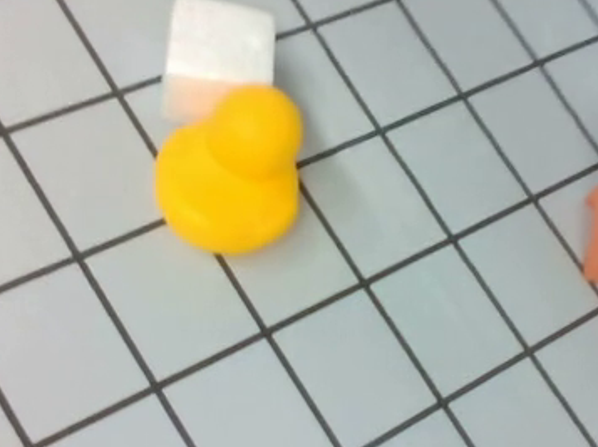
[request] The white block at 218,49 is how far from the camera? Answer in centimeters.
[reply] The white block at 218,49 sits about 32.7 centimeters away.
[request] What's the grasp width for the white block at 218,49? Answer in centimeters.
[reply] Best guess: 3.4 centimeters.
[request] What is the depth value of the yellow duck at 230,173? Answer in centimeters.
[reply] It's roughly 31.3 centimeters from the lens.
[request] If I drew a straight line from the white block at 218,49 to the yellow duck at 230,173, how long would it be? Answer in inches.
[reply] I get 1.7 inches.
